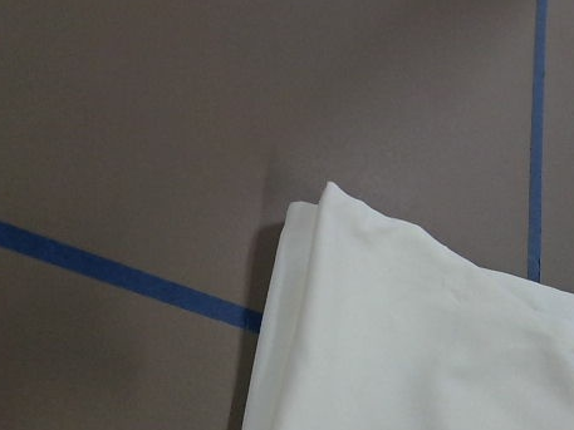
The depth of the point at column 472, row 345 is 12.0 inches.
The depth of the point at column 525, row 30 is 17.1 inches.
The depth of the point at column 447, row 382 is 11.4 inches.
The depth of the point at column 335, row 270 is 11.3 inches.
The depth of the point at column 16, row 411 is 8.5 inches.
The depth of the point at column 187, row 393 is 9.6 inches.
